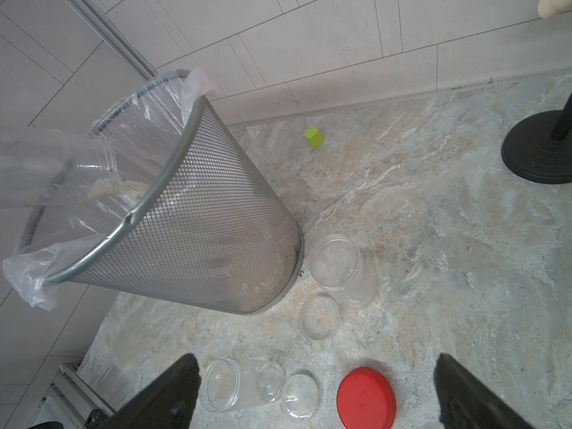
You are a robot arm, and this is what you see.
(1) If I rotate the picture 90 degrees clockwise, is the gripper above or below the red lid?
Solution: above
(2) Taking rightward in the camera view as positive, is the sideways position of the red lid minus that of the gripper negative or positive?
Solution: positive
